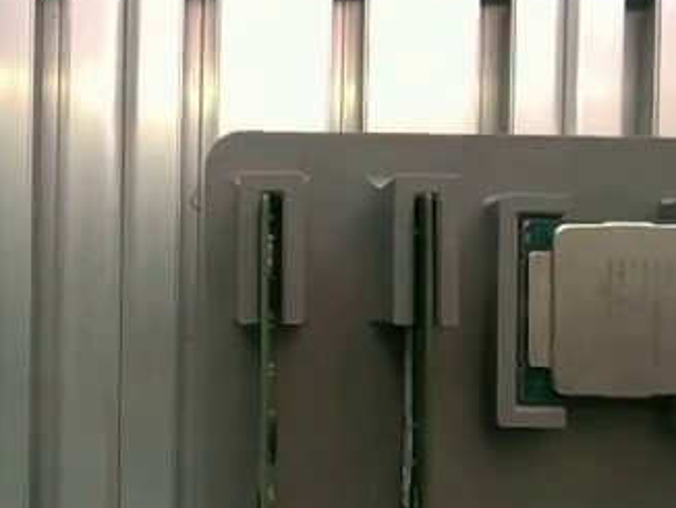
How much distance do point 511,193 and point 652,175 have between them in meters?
0.038

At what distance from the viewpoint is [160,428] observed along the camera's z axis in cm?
21.5

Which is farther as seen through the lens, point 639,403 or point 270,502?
point 639,403

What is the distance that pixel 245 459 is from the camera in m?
0.210

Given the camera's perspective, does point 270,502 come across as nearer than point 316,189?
Yes

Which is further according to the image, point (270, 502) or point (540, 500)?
point (540, 500)

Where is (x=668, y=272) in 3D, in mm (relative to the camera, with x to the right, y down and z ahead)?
(81, 5, 210)

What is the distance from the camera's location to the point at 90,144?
0.218 m

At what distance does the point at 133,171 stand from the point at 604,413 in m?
0.141

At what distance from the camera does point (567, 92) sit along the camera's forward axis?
0.235 metres

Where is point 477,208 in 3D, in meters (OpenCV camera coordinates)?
(0.036, -0.012, 0.219)

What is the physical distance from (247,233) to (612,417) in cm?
10.9

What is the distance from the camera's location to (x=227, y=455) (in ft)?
0.691

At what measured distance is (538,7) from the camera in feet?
0.767

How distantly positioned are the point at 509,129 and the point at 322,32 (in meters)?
0.057

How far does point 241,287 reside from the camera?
0.189 metres

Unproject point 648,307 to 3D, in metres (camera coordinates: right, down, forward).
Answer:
(0.076, 0.014, 0.208)

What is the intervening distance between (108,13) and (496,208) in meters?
0.115

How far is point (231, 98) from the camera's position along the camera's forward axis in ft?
0.725

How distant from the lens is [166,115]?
220 millimetres

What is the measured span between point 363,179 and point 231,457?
0.081 metres
